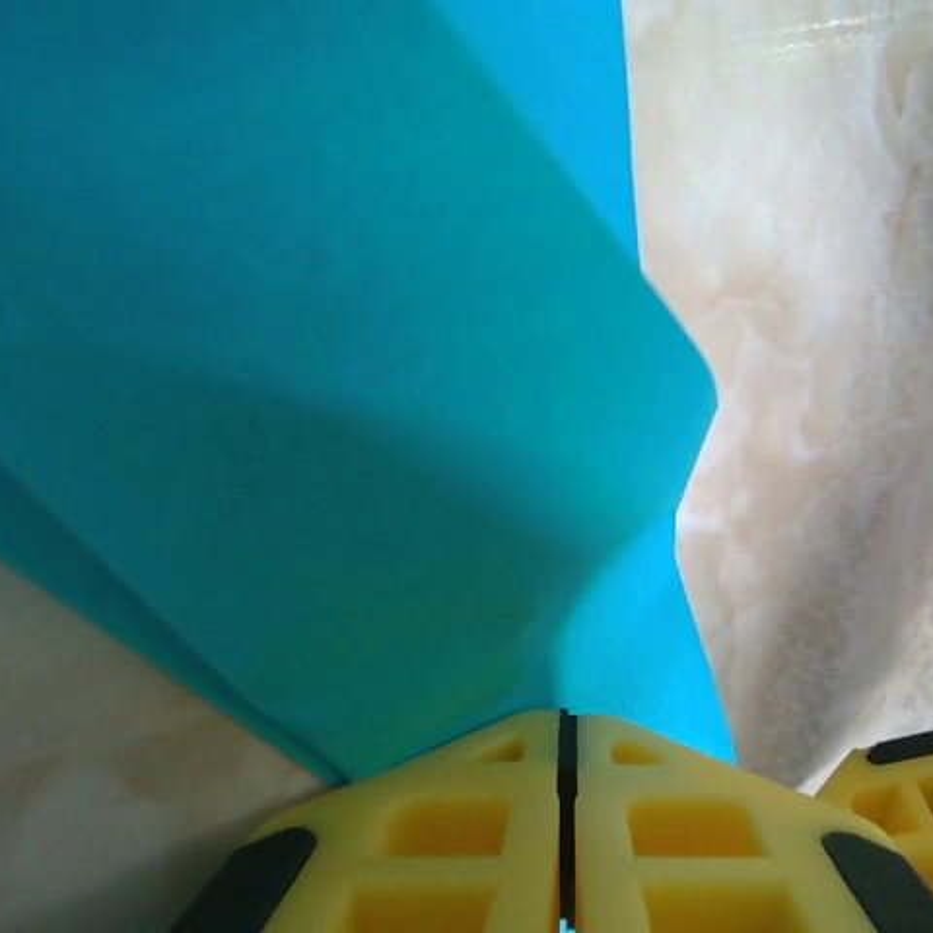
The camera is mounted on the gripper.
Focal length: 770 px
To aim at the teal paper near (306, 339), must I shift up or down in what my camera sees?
up
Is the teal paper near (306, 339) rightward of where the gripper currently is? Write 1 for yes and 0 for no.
0
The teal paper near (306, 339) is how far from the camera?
about 60mm
